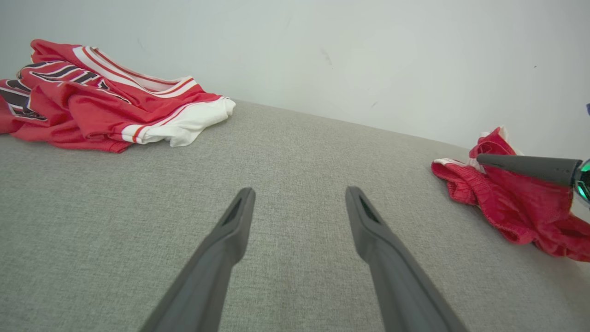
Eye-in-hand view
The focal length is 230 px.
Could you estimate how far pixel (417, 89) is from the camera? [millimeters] It's about 601 millimeters away.
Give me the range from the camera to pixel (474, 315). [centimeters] Roughly 17.0 centimeters.
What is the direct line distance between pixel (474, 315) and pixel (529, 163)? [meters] Approximately 0.149 meters.
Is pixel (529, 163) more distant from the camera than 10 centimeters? yes
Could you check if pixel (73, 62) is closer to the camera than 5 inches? no
